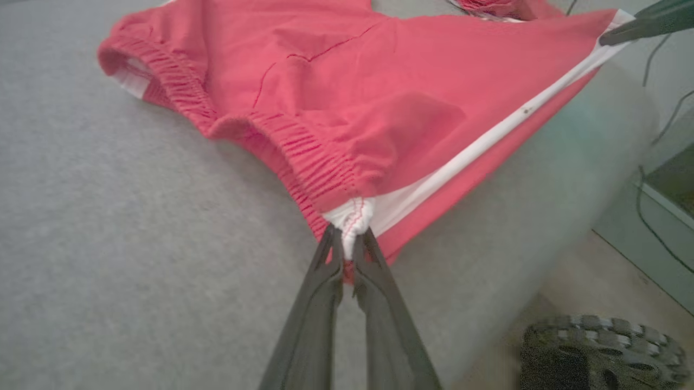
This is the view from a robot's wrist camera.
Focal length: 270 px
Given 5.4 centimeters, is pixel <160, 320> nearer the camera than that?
No.
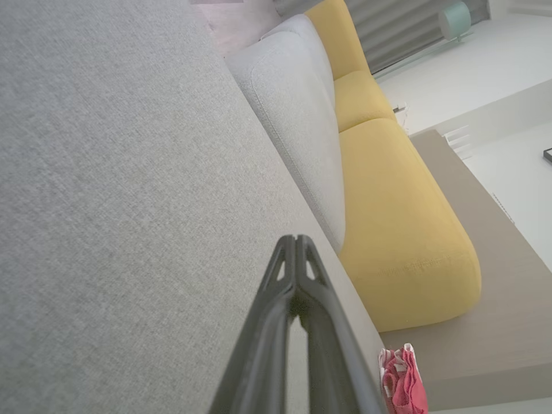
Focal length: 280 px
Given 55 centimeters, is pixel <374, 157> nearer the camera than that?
No.
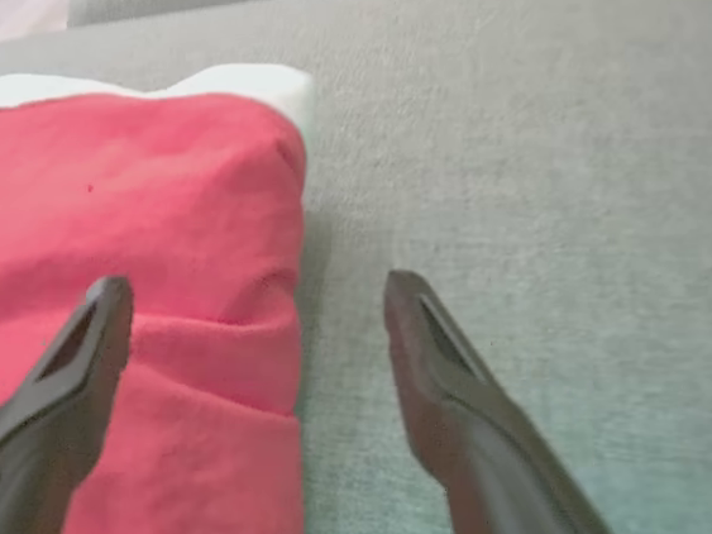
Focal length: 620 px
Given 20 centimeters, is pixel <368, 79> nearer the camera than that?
No.
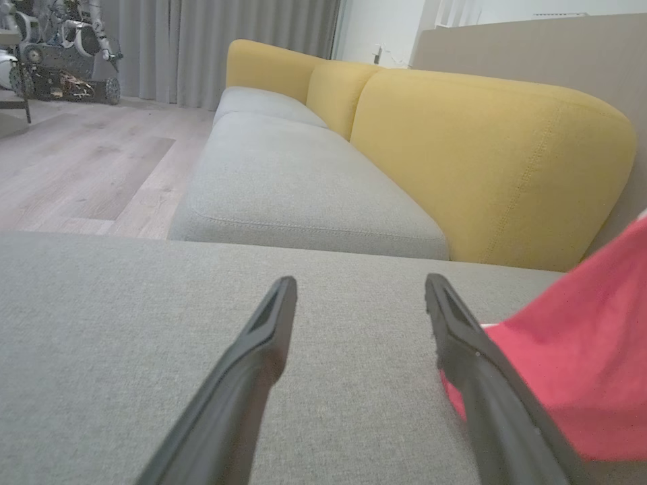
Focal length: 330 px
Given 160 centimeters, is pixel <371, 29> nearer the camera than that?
No.
